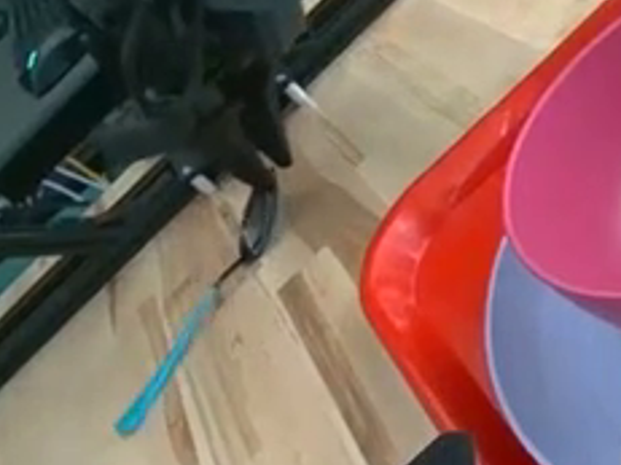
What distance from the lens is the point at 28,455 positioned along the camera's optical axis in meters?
0.69

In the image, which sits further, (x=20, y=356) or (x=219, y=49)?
(x=20, y=356)

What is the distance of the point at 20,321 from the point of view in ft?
2.78

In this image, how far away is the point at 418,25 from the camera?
707 millimetres

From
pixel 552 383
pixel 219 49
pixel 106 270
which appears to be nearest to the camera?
pixel 552 383

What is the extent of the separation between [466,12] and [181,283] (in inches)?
11.75

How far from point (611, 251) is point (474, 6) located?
0.38m

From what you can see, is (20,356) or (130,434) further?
(20,356)

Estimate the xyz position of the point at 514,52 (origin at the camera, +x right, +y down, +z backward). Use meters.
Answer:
(0.134, -0.117, -0.568)

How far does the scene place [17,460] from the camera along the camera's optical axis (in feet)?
2.28

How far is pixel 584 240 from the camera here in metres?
0.32

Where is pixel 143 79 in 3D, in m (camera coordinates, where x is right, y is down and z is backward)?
(-0.095, -0.089, -0.551)

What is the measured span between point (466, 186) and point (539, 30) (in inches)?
5.61

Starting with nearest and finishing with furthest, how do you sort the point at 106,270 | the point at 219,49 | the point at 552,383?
the point at 552,383
the point at 219,49
the point at 106,270

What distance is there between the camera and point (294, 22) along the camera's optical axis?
0.55 meters

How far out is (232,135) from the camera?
0.59 metres

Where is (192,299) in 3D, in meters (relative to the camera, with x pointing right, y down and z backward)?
(-0.084, 0.051, -0.667)

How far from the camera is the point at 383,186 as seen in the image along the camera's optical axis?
57.3 cm

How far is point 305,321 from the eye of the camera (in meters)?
0.53

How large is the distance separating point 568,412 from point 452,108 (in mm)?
306

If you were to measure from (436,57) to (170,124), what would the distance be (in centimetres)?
21.0

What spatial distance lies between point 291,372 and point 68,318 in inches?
14.51

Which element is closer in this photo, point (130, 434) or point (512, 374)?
point (512, 374)
